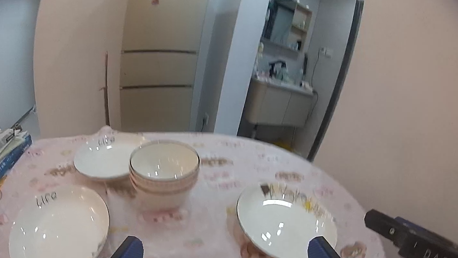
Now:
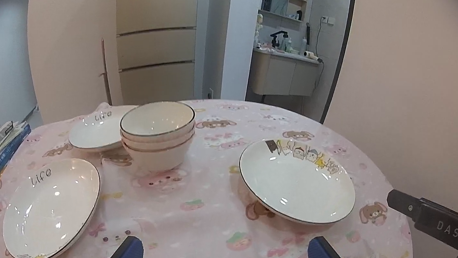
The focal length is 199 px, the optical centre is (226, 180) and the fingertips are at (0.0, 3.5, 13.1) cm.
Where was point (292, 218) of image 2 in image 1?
out of view
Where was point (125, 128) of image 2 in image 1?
[134, 167]
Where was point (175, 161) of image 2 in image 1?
[179, 202]
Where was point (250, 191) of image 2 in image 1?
[244, 233]
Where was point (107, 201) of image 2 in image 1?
[115, 235]
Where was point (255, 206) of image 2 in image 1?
[248, 246]
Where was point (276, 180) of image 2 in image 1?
[268, 223]
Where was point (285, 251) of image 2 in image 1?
out of view
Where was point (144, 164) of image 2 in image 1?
[148, 200]
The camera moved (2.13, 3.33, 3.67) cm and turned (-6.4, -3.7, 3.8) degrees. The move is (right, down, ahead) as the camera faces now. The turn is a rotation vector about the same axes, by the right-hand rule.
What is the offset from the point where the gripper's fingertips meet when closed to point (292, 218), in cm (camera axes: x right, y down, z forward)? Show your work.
In image 1: out of view, so can't triangulate
Estimated depth: about 23.3 cm
Right of the camera: about 8.2 cm
Down from the camera: about 4.7 cm
Offset = (right, down, depth) - fingertips = (8.2, 4.7, 23.3) - (0.0, 3.5, 13.1) = (8.2, 1.2, 10.2) cm
Between the fingers? no
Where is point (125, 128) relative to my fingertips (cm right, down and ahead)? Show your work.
In image 1: (134, 167)
Lens distortion: too large to triangulate
Estimated depth: about 26.3 cm
Right of the camera: about -15.2 cm
Down from the camera: about -7.7 cm
Offset = (right, down, depth) - fingertips = (-15.2, -7.7, 26.3) - (0.0, 3.5, 13.1) = (-15.2, -11.2, 13.2) cm
Between the fingers? no
